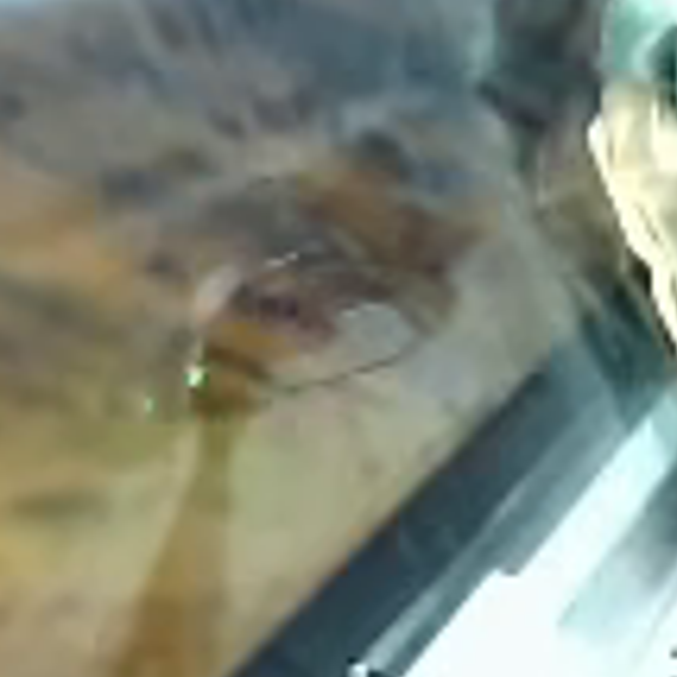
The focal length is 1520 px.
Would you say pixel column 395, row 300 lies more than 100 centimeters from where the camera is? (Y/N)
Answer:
N.
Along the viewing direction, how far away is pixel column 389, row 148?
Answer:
73.7 centimeters.
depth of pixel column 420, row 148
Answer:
76.1 centimeters.
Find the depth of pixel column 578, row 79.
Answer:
91.9 centimeters.
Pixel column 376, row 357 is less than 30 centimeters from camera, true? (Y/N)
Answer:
N.
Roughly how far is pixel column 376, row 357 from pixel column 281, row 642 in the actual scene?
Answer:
15.0 centimeters.
